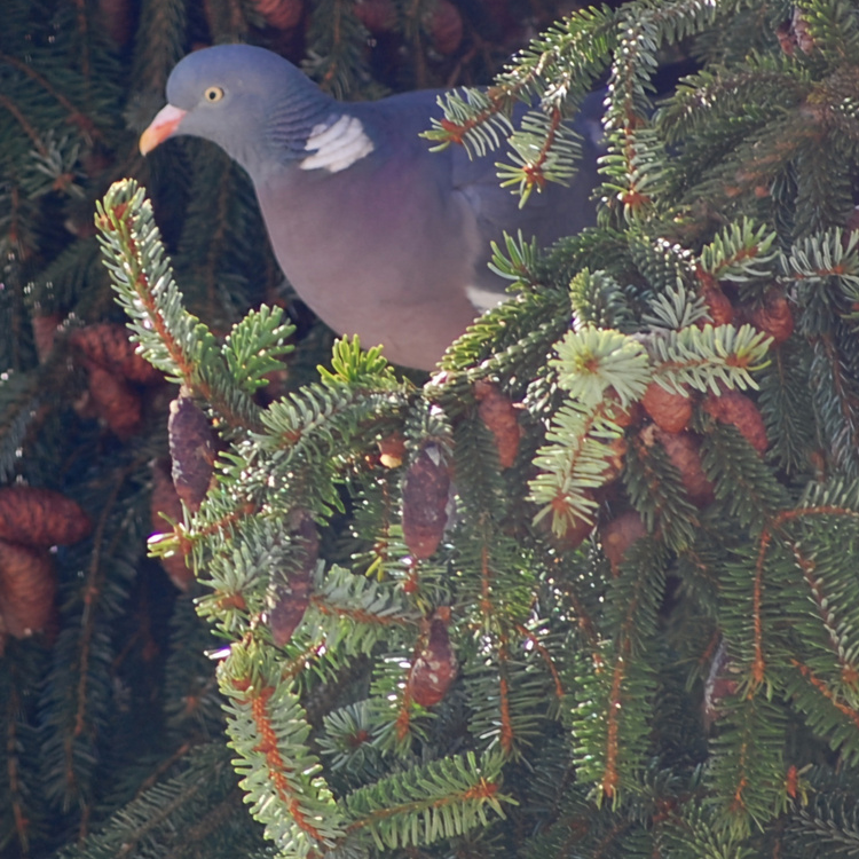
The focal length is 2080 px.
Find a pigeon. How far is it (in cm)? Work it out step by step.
Pixel: (365, 196)
Endpoints: (168, 85), (503, 282)
Size in the image = sqrt((503 - 168)^2 + (282 - 85)^2) = 389 px
Actual size ≈ 17.6 cm
Distance from the camera = focal length * actual size / size in the image = 2080 * 17.6 / 389 = 94.1 cm
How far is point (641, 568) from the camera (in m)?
0.68
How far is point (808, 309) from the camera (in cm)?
71.8
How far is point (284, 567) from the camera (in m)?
0.64
